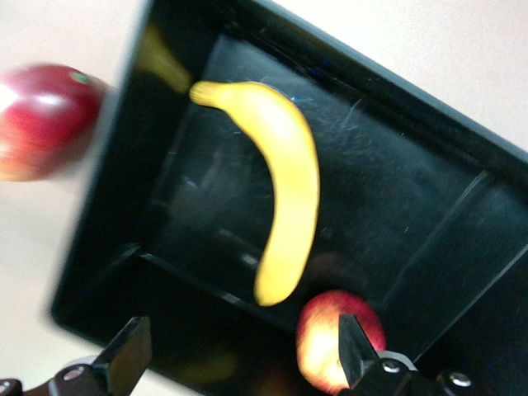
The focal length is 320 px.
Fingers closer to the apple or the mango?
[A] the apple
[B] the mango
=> A
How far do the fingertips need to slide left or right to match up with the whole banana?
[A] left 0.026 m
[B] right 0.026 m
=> B
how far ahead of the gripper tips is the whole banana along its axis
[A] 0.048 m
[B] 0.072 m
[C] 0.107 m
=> B
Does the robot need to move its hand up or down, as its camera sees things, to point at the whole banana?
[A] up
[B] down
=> A
